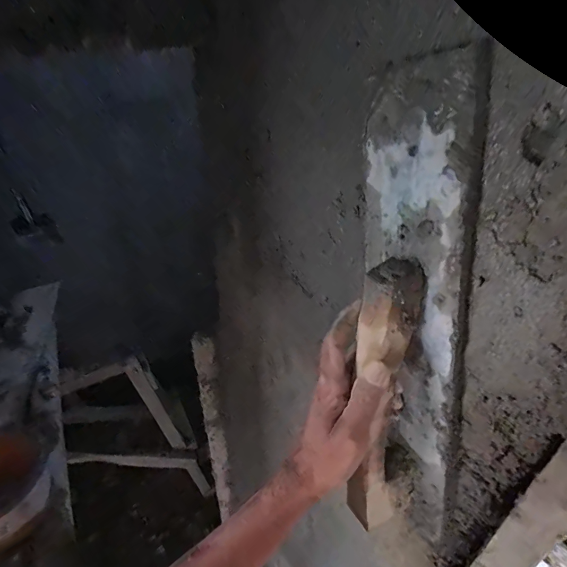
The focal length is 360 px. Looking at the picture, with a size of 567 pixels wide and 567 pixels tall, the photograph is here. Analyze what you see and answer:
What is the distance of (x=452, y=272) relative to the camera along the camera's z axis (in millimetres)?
245

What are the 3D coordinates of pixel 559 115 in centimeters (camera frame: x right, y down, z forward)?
(13.6, -8.2, 17.8)

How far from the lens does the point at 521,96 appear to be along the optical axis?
7.55 inches

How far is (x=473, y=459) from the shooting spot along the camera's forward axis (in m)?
0.29

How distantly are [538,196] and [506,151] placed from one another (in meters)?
0.03

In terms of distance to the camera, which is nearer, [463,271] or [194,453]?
[463,271]

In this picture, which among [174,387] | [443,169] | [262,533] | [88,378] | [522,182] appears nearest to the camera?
[522,182]

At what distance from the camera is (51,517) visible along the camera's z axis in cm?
95.8

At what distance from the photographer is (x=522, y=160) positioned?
201mm

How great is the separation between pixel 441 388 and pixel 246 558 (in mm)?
211

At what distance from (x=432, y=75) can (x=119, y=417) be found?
72.94 inches

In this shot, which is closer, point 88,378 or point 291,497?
point 291,497

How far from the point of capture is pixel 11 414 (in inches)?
41.76

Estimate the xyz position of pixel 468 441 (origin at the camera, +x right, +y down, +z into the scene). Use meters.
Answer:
(0.146, 0.125, 0.287)

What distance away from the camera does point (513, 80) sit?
19.3 cm

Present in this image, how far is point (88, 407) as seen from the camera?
1620 mm

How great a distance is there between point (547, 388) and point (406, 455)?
0.537ft

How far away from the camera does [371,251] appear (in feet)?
1.03

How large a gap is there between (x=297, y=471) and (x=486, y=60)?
31.4 cm

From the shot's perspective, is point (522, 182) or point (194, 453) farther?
point (194, 453)

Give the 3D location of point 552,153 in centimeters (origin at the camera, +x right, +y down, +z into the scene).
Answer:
(13.8, -6.7, 18.6)

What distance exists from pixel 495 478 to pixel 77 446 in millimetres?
1793

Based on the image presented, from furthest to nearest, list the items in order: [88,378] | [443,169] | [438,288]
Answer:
[88,378]
[438,288]
[443,169]
